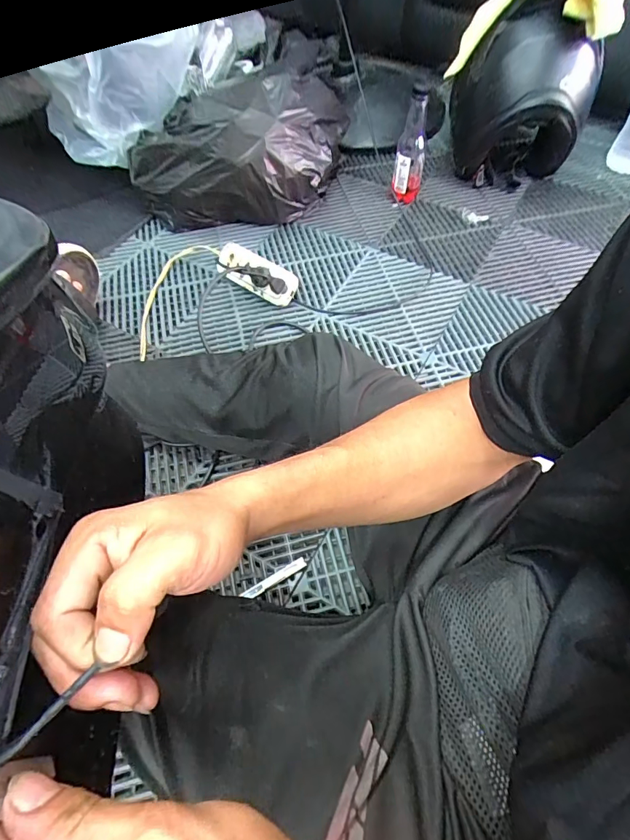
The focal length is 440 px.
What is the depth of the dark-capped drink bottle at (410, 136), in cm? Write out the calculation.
Edges: (422, 84), (402, 203)
Physical size ~ 23.3 cm
Size in the image = sqrt((422 - 402)**2 + (203 - 84)**2) = 121 px
Distance from the camera = focal length * physical size / size in the image = 440 * 23.3 / 121 = 84.7 cm
